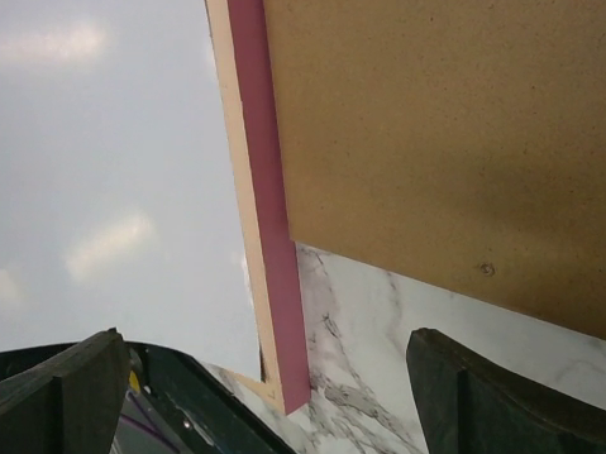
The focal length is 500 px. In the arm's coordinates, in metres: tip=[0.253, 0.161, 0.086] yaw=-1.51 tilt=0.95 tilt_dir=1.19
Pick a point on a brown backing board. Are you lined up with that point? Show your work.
Brown backing board: at (485, 123)
Spot straight below the gripper: (416, 268)
Error right in the picture ≈ 0.017 m
Error up in the picture ≈ 0.057 m
Picture right, in the arm's axes = (cos(yaw), sin(yaw)) = (cos(-1.51), sin(-1.51)) = (0.061, -0.998)
Picture up, in the arm's axes = (-sin(yaw), cos(yaw)) = (0.998, 0.061)
Move = error right * picture right + error up * picture up = 0.017 * (0.061, -0.998) + 0.057 * (0.998, 0.061) = (0.058, -0.013) m
Target = tip + move = (0.253, 0.161) + (0.058, -0.013) = (0.311, 0.148) m
Length of the move = sqrt(0.058^2 + (-0.013)^2) = 0.059 m
Lined up (within 0.02 m)? 0.059 >= 0.02, so no
